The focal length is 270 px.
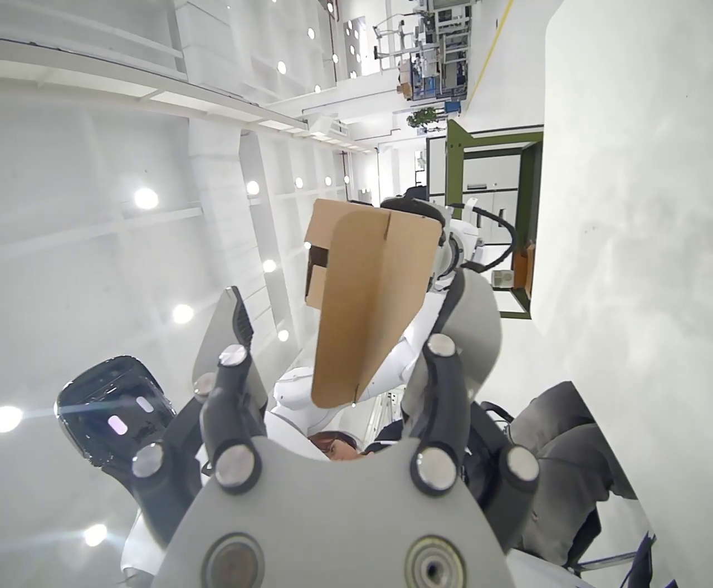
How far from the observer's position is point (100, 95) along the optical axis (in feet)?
9.86

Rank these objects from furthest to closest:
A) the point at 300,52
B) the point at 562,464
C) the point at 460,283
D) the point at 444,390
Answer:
the point at 300,52, the point at 562,464, the point at 460,283, the point at 444,390

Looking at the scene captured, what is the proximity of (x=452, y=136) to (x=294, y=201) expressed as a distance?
5105mm

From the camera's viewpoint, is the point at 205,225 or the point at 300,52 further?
the point at 300,52

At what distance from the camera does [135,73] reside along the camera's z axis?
2948mm

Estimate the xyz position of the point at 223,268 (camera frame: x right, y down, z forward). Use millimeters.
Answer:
(-2162, -154, 4561)

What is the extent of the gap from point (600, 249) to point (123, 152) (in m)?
4.99

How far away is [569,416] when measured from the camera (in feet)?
2.18

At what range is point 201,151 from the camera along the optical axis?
416.1cm

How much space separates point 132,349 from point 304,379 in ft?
14.27

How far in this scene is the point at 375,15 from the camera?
4.93 metres

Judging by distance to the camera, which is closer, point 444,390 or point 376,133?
point 444,390

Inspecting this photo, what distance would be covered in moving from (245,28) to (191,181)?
9.129 feet

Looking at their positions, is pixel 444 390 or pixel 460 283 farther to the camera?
pixel 460 283

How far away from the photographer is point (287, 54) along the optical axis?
199.82 inches

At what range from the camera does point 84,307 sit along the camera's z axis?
3.21 metres

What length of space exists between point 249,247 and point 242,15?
3.91 metres

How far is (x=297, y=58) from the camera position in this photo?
5281mm

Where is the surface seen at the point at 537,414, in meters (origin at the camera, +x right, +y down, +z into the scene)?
(0.566, 0.412, 0.745)

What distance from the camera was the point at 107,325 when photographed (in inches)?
134.48

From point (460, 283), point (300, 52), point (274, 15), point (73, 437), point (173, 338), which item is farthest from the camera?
point (300, 52)

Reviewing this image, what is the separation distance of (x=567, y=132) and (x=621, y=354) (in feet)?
1.10

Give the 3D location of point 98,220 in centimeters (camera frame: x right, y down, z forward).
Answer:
(-327.2, -72.9, 332.1)
